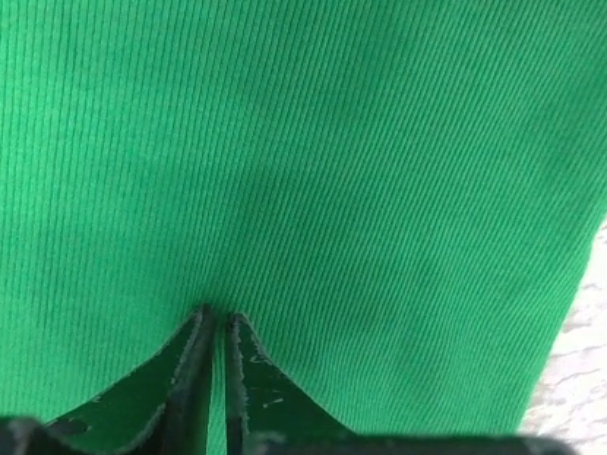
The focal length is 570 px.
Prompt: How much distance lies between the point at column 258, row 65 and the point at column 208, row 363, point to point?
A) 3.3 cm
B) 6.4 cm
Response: B) 6.4 cm

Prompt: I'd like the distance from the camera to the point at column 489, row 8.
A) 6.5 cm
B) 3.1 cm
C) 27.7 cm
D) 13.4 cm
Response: D) 13.4 cm

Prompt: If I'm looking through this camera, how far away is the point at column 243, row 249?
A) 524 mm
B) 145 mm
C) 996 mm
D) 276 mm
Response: B) 145 mm

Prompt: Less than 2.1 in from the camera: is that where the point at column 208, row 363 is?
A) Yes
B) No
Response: B) No

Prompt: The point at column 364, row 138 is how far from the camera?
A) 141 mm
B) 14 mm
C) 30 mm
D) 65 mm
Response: A) 141 mm

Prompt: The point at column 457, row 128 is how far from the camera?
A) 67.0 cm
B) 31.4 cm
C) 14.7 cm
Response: C) 14.7 cm

